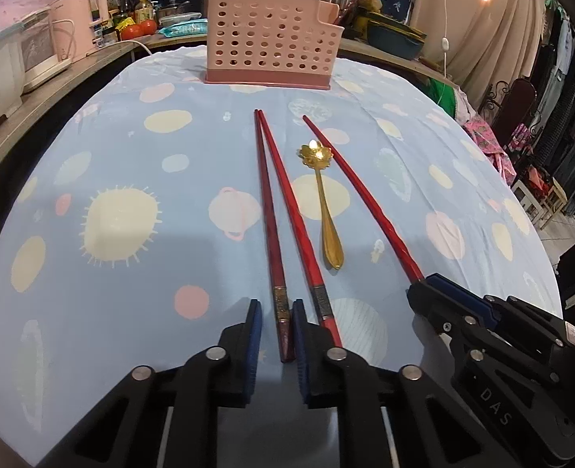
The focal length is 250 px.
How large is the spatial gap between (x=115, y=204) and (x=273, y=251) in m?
0.12

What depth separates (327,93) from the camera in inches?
11.81

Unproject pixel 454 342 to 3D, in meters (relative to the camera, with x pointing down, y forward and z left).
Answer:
(0.054, 0.096, -0.086)

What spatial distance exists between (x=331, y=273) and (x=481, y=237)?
174 mm

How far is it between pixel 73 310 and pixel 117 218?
0.231 feet

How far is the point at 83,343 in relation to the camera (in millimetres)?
91

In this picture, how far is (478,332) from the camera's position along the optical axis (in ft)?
0.27

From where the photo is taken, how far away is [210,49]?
0.24 m

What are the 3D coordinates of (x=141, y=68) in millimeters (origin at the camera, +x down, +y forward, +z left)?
(-319, 326, 271)

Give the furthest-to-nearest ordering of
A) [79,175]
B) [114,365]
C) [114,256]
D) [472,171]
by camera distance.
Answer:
[472,171] → [79,175] → [114,256] → [114,365]

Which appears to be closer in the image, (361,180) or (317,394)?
(317,394)

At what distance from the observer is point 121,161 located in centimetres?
17.3

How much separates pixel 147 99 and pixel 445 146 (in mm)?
402

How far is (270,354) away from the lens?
11.1 centimetres

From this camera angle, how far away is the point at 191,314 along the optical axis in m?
0.12

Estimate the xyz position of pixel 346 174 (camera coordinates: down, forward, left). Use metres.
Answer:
(-0.050, 0.199, -0.050)

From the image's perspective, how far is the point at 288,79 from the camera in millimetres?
295

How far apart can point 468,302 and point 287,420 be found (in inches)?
4.50

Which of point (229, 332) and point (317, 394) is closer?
point (317, 394)

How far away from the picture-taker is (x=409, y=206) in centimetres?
19.1

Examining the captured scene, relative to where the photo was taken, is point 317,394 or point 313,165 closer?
point 317,394

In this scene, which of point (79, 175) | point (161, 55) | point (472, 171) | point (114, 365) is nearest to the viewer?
point (114, 365)

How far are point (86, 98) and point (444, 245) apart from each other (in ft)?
1.95
